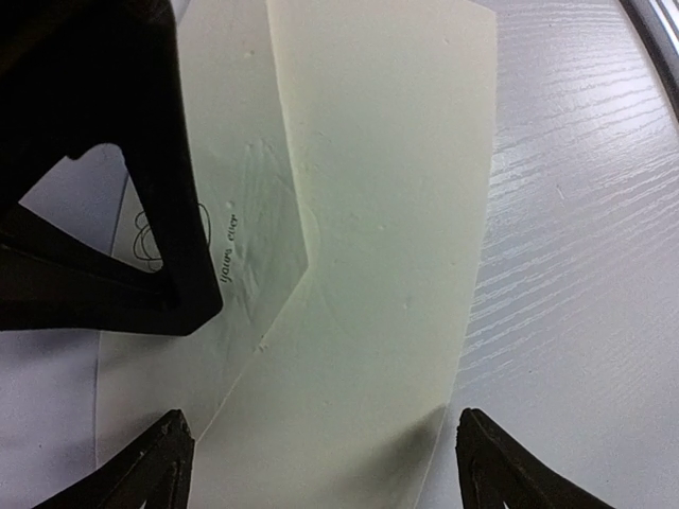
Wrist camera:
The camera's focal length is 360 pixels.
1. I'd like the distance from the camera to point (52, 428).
9.0 centimetres
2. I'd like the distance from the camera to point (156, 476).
6.9 centimetres
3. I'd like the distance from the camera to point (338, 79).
10.3 centimetres
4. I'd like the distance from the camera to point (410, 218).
10.3 centimetres
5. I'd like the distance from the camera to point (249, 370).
9.7 centimetres
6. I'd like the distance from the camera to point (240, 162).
9.9 centimetres
